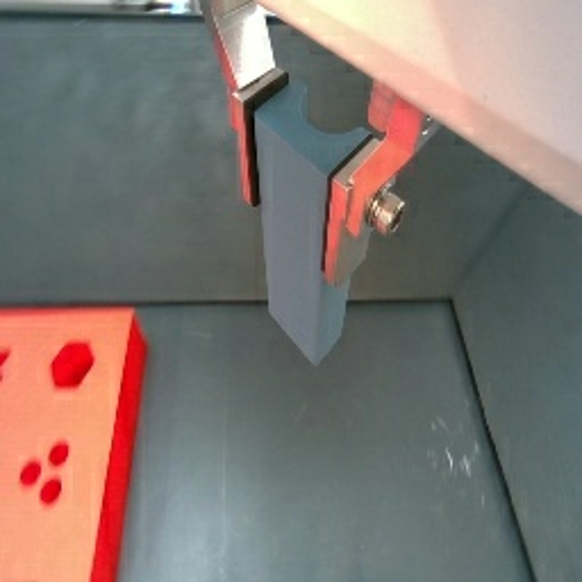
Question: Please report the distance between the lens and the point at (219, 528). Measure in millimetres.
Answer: ~293 mm

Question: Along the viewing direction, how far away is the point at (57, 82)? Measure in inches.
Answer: ~13 in

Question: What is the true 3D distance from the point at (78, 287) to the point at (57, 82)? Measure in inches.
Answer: ~6 in

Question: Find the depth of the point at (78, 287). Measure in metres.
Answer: ~0.37 m

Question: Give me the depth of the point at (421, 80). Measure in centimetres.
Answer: ~7 cm

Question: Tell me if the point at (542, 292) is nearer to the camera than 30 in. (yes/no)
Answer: Yes

